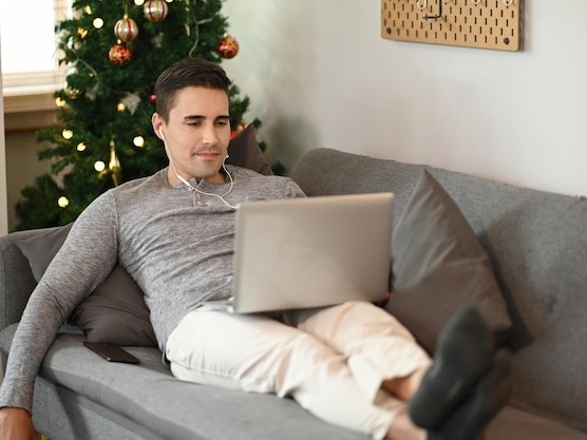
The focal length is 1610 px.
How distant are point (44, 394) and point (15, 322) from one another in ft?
1.54

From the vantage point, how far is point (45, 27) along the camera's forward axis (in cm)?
603

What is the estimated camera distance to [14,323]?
4.45 metres

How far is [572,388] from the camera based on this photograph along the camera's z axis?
334 centimetres

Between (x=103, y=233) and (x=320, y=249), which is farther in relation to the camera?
(x=103, y=233)

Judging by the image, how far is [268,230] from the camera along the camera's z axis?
3.36 m

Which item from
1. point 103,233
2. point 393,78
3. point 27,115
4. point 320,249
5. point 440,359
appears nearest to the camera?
point 440,359

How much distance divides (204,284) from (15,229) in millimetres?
2112

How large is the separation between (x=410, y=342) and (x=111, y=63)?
221cm

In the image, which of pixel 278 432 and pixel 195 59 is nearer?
pixel 278 432

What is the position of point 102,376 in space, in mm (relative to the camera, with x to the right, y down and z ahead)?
(-440, 361, 3713)

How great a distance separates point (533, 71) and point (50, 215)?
6.26 feet

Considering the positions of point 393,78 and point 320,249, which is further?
point 393,78

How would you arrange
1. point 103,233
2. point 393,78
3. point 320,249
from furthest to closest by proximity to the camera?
point 393,78, point 103,233, point 320,249

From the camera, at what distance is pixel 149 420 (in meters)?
3.43

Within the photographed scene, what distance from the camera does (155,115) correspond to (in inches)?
173

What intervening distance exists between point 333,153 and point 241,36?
1314 millimetres

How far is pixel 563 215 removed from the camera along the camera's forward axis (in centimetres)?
360

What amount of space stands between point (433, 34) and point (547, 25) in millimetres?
579

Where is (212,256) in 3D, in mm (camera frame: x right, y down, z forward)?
(-203, 93, 4047)

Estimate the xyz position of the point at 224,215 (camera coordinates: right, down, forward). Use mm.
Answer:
(-182, -11, 4223)

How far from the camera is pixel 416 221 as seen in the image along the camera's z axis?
3799 mm

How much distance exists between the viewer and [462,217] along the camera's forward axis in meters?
3.75
